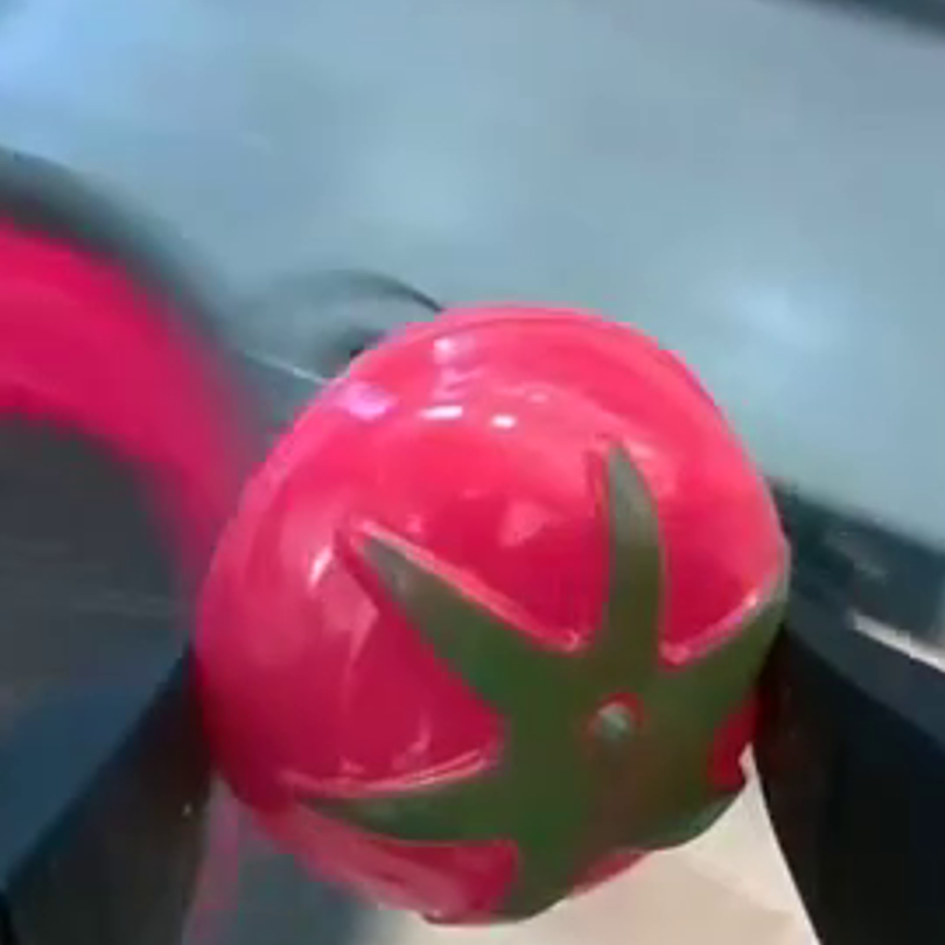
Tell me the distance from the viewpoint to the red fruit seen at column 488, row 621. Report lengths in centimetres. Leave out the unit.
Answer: 8.5
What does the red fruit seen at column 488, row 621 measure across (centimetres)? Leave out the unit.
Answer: 4.5
